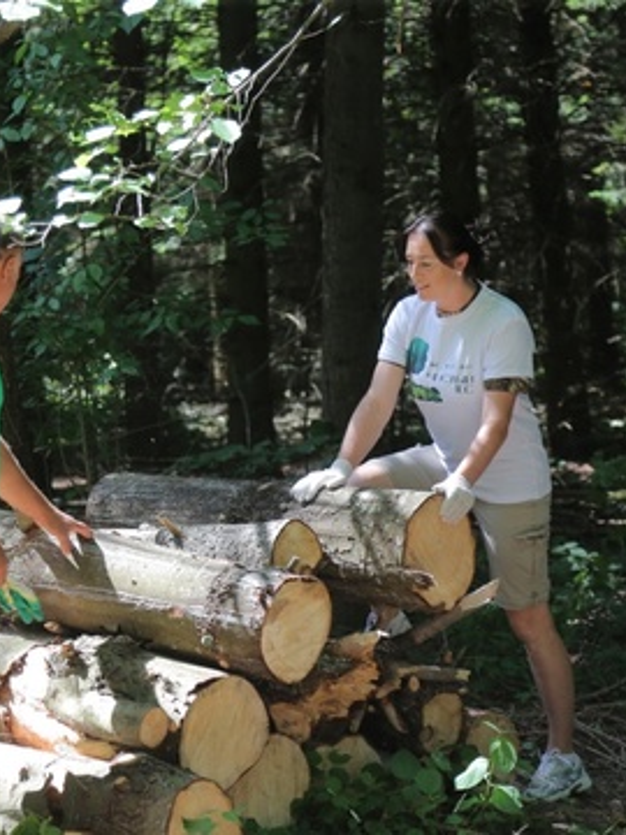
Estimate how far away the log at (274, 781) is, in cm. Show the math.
Edge pixels: (300, 745), (243, 819)
True span ≈ 32.8 cm
Span in the image = sqrt((300 - 243)^2 + (819 - 745)^2) = 93 px
Focal length ≈ 1380 px
Depth = focal length * true span / span in the image = 1380 * 32.8 / 93 = 486.7 cm
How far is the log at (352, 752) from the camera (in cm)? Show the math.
Edge pixels: (316, 748), (381, 762)
True span ≈ 25.1 cm
Span in the image = sqrt((381 - 316)^2 + (762 - 748)^2) = 66 px
Depth = focal length * true span / span in the image = 1380 * 25.1 / 66 = 524.8 cm
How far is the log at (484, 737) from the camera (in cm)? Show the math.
Edge pixels: (498, 710), (498, 778)
True span ≈ 26.9 cm
Span in the image = 778 - 710 = 68 px
Depth = focal length * true span / span in the image = 1380 * 26.9 / 68 = 545.9 cm
